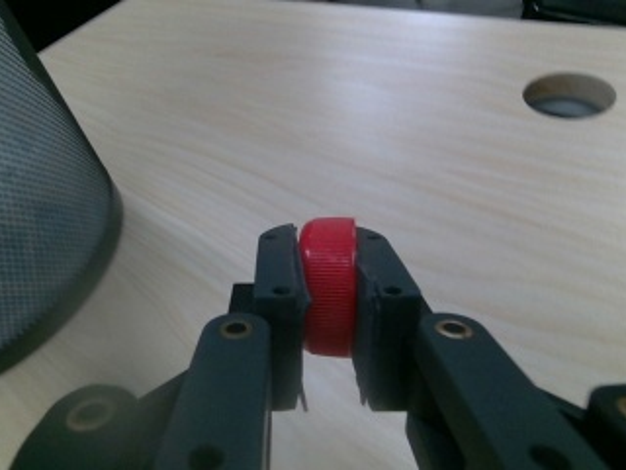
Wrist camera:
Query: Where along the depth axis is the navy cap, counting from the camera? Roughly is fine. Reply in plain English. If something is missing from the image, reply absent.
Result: absent
